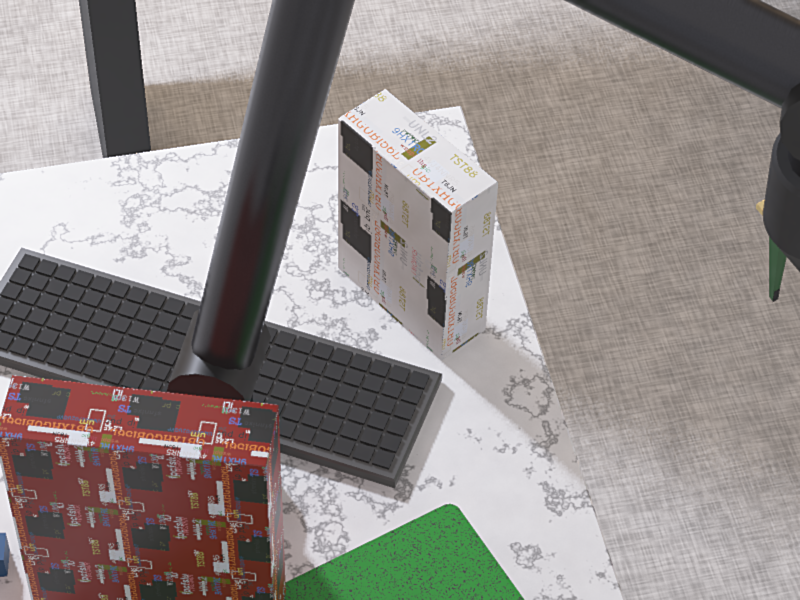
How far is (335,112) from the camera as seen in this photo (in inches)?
128.31

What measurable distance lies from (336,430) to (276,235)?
393 mm

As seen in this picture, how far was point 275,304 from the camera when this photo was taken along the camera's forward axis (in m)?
2.020

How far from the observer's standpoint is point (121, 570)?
1711 millimetres

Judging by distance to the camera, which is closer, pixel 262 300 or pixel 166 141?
pixel 262 300

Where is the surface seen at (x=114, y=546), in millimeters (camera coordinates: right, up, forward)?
(-229, -198, 1683)

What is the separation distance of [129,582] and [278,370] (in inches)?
11.83

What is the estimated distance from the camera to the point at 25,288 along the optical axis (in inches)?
78.88

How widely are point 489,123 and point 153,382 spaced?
4.621 ft

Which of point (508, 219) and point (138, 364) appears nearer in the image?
point (138, 364)

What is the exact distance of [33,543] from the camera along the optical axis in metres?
1.694

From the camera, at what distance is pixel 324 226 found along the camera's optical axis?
208.3 centimetres

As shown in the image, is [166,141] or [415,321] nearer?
[415,321]

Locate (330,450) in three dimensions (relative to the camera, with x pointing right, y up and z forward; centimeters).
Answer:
(-6.3, -13.6, 189.8)

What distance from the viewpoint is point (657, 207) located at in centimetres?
315.0

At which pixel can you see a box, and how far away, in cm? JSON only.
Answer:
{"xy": [415, 223], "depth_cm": 187.5}

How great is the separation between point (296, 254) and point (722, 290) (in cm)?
114.6

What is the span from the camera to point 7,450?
1592 millimetres
